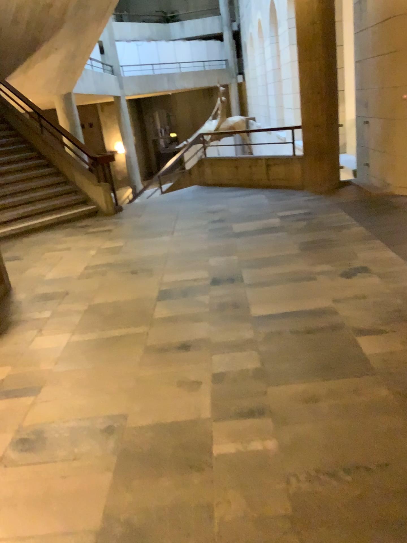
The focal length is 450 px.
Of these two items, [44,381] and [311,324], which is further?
[311,324]

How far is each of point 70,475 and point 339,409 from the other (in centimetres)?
131

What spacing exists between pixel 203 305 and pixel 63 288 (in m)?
1.60

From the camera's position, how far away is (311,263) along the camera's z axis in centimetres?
409

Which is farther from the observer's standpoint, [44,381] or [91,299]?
[91,299]

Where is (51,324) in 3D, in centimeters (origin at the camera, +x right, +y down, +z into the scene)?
(-123, 48, 368)

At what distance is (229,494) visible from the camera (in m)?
1.84

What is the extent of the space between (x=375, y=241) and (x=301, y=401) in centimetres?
250

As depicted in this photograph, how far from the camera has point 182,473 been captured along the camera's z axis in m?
1.98

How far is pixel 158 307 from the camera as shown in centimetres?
369

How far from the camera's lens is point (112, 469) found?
2.06 meters

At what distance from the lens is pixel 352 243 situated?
4395mm

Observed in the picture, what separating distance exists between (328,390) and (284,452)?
1.62 feet

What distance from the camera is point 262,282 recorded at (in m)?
3.85

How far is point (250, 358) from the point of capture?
2773 millimetres

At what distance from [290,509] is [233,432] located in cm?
50

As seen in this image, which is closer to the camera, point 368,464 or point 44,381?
point 368,464

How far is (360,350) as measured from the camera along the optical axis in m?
2.67

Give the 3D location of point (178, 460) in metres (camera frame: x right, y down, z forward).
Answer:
(-0.11, 0.88, 2.06)

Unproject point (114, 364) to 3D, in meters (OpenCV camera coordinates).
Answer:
(-0.57, 0.64, 2.94)

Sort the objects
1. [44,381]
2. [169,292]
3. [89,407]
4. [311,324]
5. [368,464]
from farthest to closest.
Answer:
[169,292] → [311,324] → [44,381] → [89,407] → [368,464]

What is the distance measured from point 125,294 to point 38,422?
5.59ft

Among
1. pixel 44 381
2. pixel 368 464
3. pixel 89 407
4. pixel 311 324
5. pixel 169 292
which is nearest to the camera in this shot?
pixel 368 464
